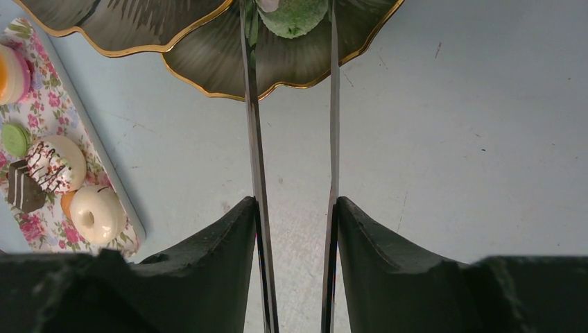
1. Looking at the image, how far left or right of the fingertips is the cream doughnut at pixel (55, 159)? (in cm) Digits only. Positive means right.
-27
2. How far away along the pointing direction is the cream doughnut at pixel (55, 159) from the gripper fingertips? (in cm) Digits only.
13
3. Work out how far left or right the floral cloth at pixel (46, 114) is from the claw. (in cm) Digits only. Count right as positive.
-31
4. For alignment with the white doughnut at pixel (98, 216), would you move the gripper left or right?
left
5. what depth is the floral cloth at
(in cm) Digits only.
36
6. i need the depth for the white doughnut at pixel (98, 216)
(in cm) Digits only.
33
